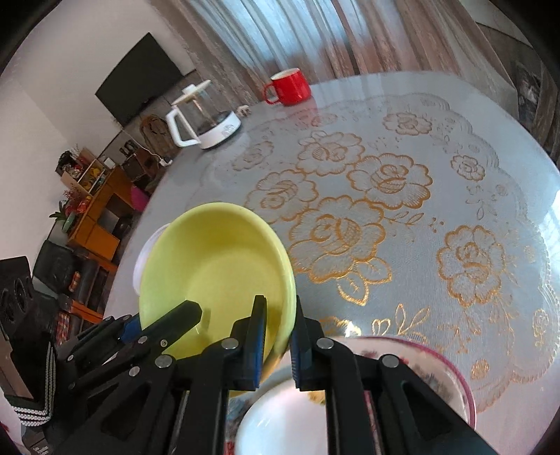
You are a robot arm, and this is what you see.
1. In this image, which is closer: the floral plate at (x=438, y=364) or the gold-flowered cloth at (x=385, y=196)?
Comparing how far the floral plate at (x=438, y=364) and the gold-flowered cloth at (x=385, y=196) are from the camera, the nearer is the floral plate.
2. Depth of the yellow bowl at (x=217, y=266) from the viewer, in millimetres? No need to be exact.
The distance between the lens and the yellow bowl at (x=217, y=266) is 152 mm.
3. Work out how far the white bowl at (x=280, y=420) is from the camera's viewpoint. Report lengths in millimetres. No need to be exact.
From where the picture was taken, the white bowl at (x=280, y=420) is about 131 mm away.
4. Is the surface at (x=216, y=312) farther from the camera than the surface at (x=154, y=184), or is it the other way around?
Of the surface at (x=216, y=312) and the surface at (x=154, y=184), the camera is farther from the surface at (x=154, y=184).
